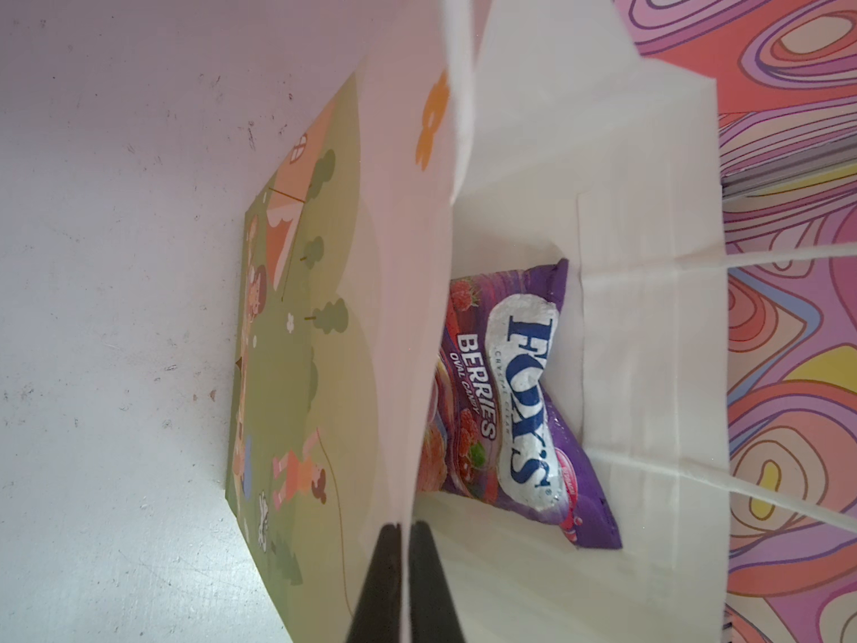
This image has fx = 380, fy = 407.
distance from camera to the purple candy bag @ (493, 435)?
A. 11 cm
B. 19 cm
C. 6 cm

B

